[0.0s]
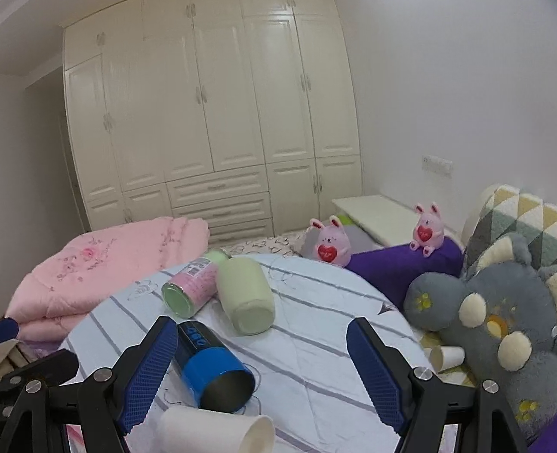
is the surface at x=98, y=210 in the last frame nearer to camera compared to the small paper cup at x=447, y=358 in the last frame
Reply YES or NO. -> NO
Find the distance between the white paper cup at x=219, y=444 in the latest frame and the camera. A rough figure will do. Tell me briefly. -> 137 mm, roughly.
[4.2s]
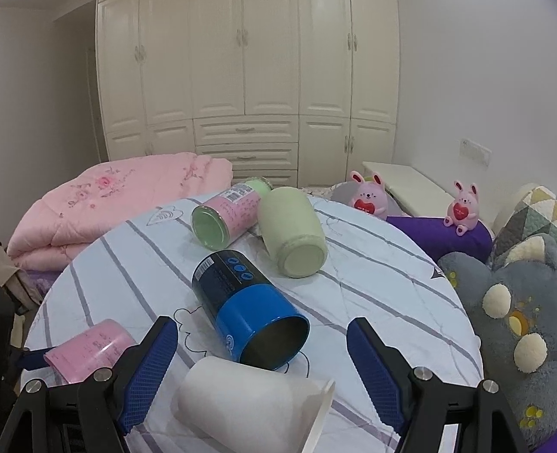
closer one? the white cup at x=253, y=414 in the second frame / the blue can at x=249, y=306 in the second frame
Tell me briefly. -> It's the white cup.
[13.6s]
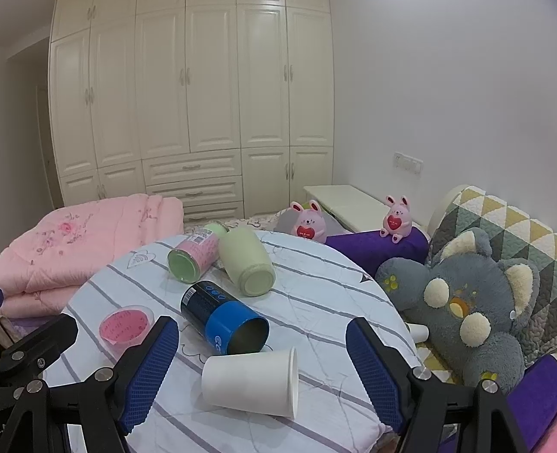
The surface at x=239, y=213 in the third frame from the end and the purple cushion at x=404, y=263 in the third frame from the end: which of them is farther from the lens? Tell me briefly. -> The surface at x=239, y=213 in the third frame from the end is farther.
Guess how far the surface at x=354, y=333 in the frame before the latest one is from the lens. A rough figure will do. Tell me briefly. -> It's 105 mm away.
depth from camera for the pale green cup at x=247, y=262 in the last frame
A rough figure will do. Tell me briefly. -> It's roughly 392 mm from the lens.
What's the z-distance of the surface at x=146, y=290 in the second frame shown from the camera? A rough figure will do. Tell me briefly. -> 278 mm from the camera.
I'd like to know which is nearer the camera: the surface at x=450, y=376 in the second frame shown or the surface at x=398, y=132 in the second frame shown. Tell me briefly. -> The nearer one is the surface at x=450, y=376 in the second frame shown.
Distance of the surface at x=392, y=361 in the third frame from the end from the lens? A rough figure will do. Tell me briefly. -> Around 78 mm.
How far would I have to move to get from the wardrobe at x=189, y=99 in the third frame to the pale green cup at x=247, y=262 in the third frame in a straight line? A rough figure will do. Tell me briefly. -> Close to 1814 mm.
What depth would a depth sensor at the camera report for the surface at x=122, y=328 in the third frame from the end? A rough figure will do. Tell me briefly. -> The surface at x=122, y=328 in the third frame from the end sits about 357 mm away.
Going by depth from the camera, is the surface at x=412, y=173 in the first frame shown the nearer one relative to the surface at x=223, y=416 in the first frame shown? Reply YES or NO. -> NO
